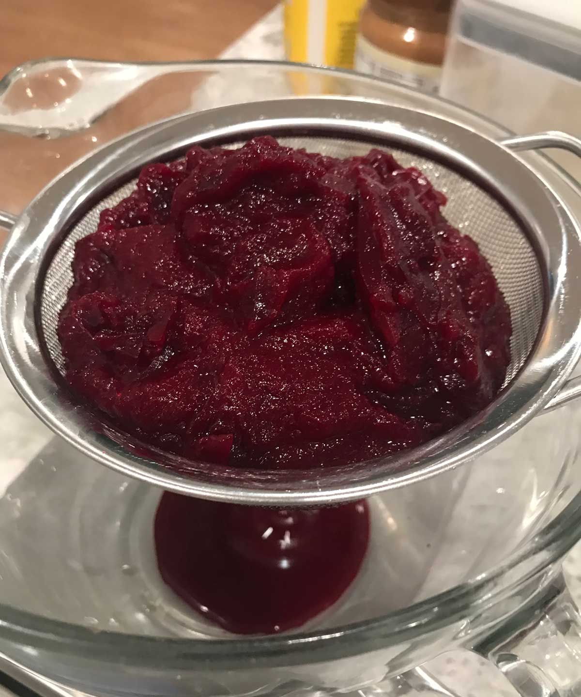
**Where along the depth axis is the mashed red beet, counting from the camera? Tell me briefly.**
26.8 cm from the camera.

**Where along the depth axis is the strainer mesh screen, counting from the camera? Tell me briefly.**
34.5 cm from the camera.

**Where along the depth axis is the dark red beet juice at pixel (258,559), counting from the camera? Tell me briefly.**
33.0 cm from the camera.

**How long is the strainer mesh screen at its longest point? Tell me briefly.**
15.4 cm end to end.

